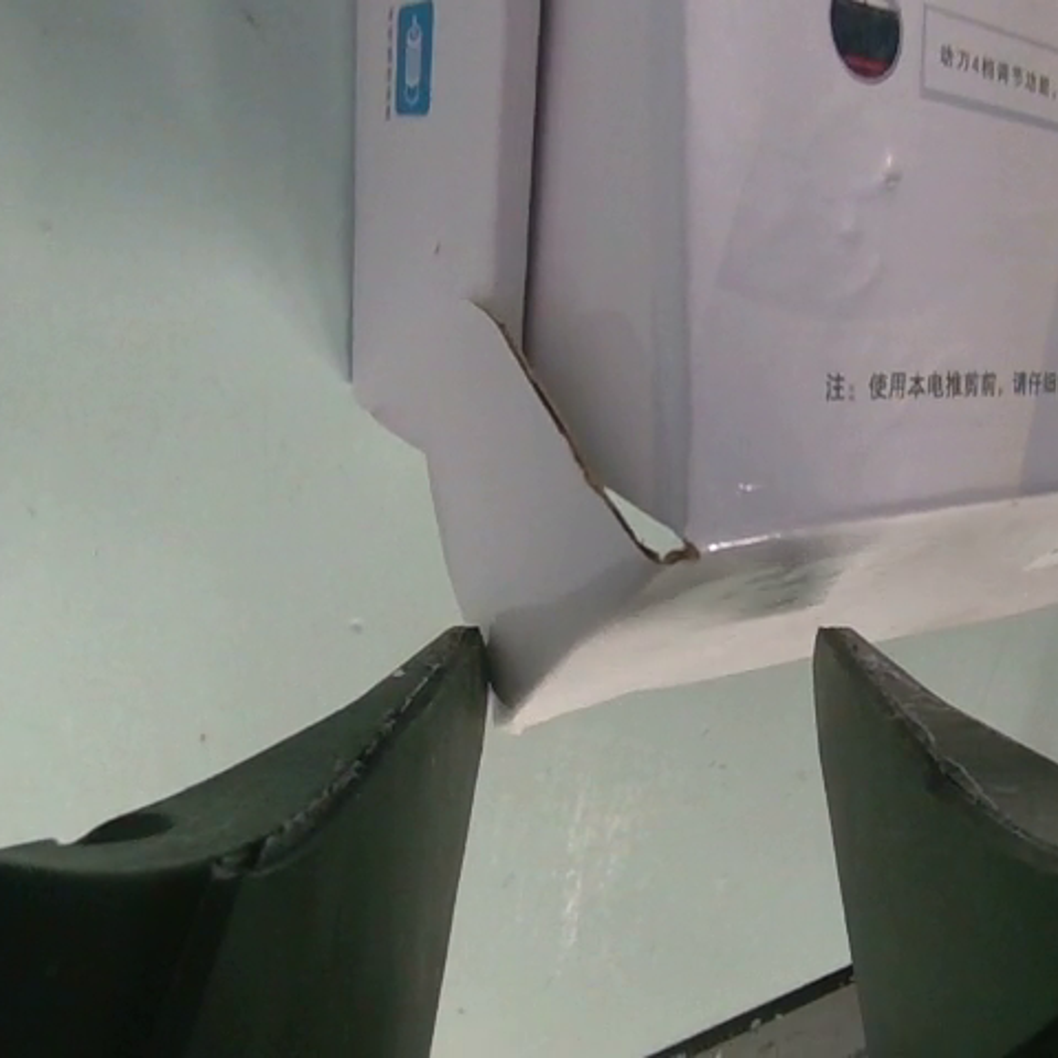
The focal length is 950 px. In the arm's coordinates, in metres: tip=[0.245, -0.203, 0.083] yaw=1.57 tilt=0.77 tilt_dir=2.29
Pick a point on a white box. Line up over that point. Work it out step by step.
White box: at (970, 303)
Going straight down, the gripper lands at: (653, 651)
Gap right in the picture ≈ 0.042 m
Gap up in the picture ≈ 0.053 m
Picture right, in the arm's axes = (cos(yaw), sin(yaw)) = (cos(1.57), sin(1.57)) = (0.001, 1.000)
Picture up, in the arm's axes = (-sin(yaw), cos(yaw)) = (-1.000, 0.001)
Move = gap right · picture right + gap up · picture up = 0.042 · (0.001, 1.000) + 0.053 · (-1.000, 0.001) = (-0.053, 0.042) m
New position = tip + move = (0.245, -0.203) + (-0.053, 0.042) = (0.192, -0.161) m
Distance to move = √((-0.053)² + 0.042²) = 0.068 m
Lined up to begin with (within 0.02 m)? 0.068 ≥ 0.02, so no
